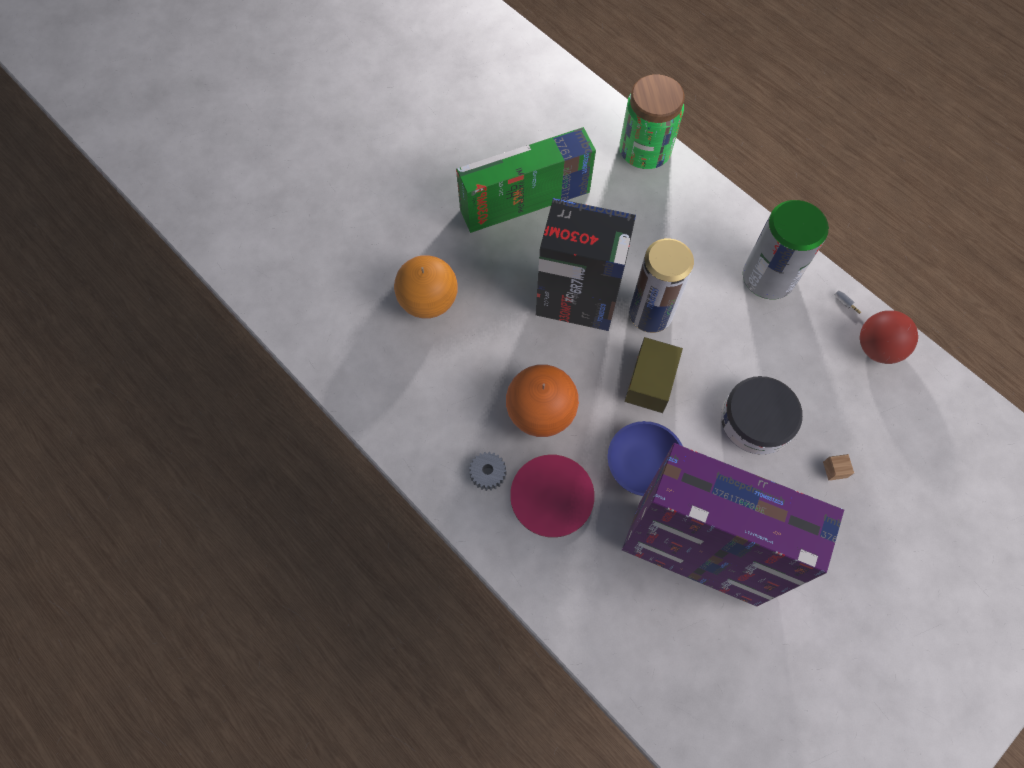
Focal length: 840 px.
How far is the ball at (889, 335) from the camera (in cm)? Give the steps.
Actual span ~ 6.0 cm
Edge pixels: (889, 310), (889, 363)
Span in pixels = 363 - 310 = 53 px
Distance from the camera = focal length * actual span / span in pixels = 840 * 6.0 / 53 = 95.1 cm
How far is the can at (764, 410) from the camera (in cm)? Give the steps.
Actual span ~ 8.9 cm
Edge pixels: (733, 442), (788, 387)
Span in pixels = sqrt((788 - 733)**2 + (442 - 387)**2) = 78 px
Distance from the camera = focal length * actual span / span in pixels = 840 * 8.9 / 78 = 95.8 cm
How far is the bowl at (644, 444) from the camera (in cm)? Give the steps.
Actual span ~ 8.1 cm
Edge pixels: (616, 480), (660, 425)
Span in pixels = sqrt((660 - 616)**2 + (480 - 425)**2) = 70 px
Distance from the camera = focal length * actual span / span in pixels = 840 * 8.1 / 70 = 97.2 cm
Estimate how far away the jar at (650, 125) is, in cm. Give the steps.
Actual span ~ 11.5 cm
Edge pixels: (640, 167), (663, 75)
Span in pixels = sqrt((663 - 640)**2 + (167 - 75)**2) = 95 px
Distance from the camera = focal length * actual span / span in pixels = 840 * 11.5 / 95 = 101.7 cm
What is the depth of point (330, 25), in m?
1.193
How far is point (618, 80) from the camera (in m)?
2.065
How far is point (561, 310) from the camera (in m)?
0.992
